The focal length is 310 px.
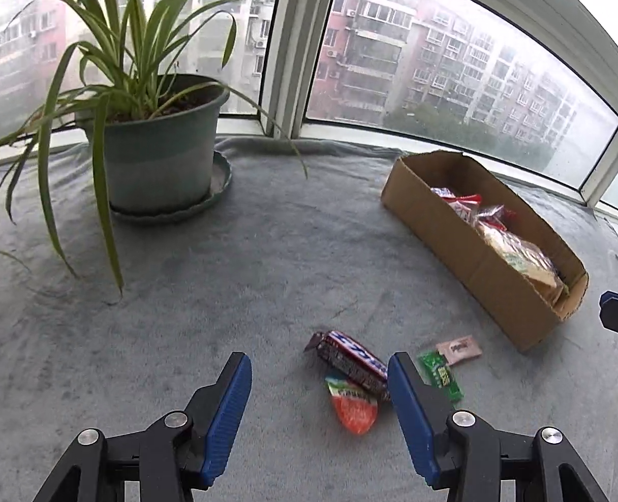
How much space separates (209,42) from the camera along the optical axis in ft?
1.12

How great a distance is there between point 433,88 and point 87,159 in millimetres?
533

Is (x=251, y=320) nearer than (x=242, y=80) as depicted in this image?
Yes

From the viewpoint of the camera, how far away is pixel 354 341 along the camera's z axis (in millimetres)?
213

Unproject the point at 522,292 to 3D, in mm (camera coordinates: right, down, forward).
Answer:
(194, 34, 235)

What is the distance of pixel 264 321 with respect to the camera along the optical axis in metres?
0.23

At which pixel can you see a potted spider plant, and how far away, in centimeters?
(157, 154), 22.9 centimeters

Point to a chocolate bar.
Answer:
(351, 359)

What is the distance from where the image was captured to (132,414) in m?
0.16

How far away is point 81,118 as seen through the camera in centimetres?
18.7

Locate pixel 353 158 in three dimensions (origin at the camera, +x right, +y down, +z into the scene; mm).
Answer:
(65, -135, 441)

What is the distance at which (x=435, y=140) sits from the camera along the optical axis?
1.698 ft

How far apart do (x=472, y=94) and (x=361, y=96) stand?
20.9 centimetres

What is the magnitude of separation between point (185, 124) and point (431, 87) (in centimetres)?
40.6

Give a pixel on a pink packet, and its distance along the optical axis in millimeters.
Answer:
(459,348), 239 millimeters

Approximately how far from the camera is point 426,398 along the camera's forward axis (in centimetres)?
8.3

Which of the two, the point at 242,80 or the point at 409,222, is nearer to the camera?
the point at 409,222

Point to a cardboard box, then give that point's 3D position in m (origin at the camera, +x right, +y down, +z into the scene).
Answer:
[493,265], at (0.173, 0.011, 0.257)

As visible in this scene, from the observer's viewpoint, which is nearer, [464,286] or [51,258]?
[51,258]

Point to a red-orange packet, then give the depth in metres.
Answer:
[354,406], 0.175 metres

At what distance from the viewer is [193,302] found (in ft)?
0.76

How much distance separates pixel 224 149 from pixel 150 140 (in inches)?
7.16

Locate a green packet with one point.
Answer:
(439, 377)
